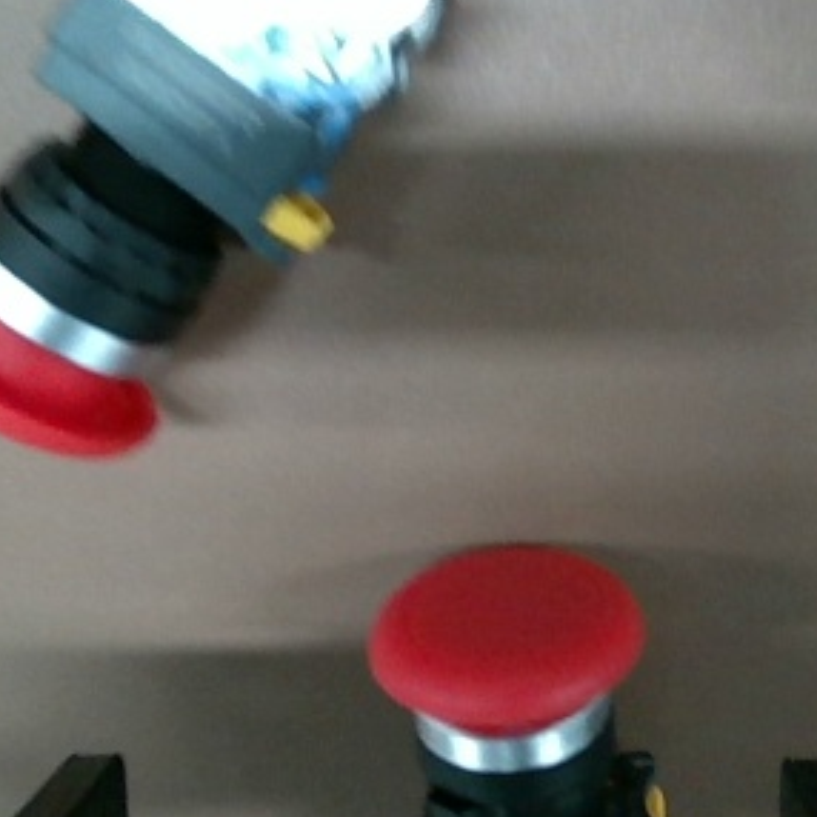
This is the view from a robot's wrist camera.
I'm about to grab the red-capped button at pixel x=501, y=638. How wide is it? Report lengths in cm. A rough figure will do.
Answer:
It measures about 4 cm.
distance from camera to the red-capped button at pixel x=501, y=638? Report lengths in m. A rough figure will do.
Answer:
Maybe 0.16 m.
